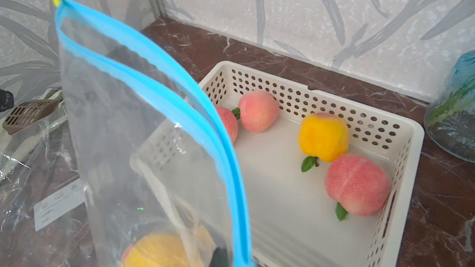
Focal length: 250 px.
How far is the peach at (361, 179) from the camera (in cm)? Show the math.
Real span ≈ 6.8 cm
Edge pixels: (340, 204), (376, 163)
Apparent span = sqrt((376 - 340)^2 + (204 - 163)^2) = 55 px
Distance = focal length * real span / apparent span = 250 * 6.8 / 55 = 30.9 cm
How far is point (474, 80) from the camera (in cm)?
34.7
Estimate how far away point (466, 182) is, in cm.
36.5
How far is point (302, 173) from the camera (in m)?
0.408
